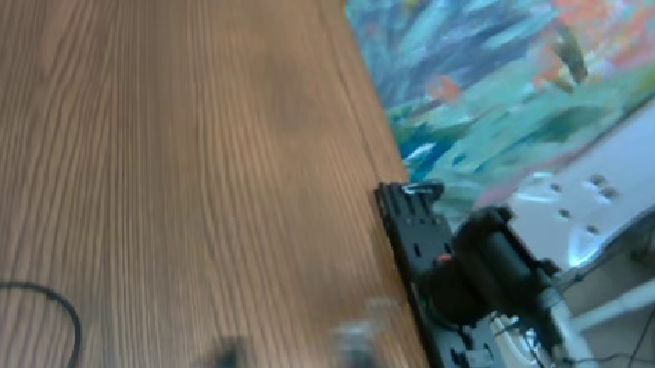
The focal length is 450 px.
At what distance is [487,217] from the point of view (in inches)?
13.47

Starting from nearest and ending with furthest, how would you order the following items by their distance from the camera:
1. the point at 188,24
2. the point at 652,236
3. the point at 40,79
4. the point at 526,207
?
the point at 526,207, the point at 40,79, the point at 188,24, the point at 652,236

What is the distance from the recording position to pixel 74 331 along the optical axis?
1.128 ft

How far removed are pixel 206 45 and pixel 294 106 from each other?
14.7 cm

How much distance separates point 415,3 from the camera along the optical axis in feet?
2.86

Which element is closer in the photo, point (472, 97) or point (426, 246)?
point (426, 246)

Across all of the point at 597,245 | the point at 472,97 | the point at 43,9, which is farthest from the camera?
the point at 472,97

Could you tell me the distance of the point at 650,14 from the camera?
3.408 feet

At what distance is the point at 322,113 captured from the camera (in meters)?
0.60

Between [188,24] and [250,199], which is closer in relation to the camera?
[250,199]

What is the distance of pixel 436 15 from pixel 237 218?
2.127 ft

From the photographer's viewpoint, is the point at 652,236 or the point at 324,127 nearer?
the point at 324,127

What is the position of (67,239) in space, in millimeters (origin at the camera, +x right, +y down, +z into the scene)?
(-231, 49, 385)

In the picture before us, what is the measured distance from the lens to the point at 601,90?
1.21m

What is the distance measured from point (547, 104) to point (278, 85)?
0.88 meters

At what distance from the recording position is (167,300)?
1.262 feet

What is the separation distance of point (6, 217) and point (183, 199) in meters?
0.15

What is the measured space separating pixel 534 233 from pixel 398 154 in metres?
0.30

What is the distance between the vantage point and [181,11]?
628mm

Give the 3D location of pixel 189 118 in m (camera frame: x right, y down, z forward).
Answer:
(-0.160, -0.075, 0.517)

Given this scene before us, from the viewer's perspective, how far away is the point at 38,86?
0.47m

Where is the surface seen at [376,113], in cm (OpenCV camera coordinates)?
(6.8, -9.9, 64.6)

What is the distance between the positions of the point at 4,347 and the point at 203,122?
29.7 cm
